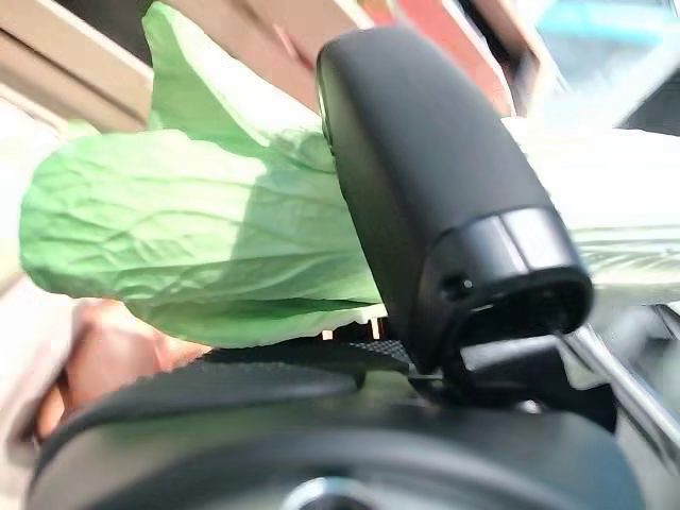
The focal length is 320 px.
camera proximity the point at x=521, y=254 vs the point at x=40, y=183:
The point at x=521, y=254.
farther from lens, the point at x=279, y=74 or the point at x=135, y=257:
The point at x=279, y=74.
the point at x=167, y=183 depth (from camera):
9.5 centimetres.
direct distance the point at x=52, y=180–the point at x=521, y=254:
11.9 centimetres.
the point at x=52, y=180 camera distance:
9.2 centimetres.
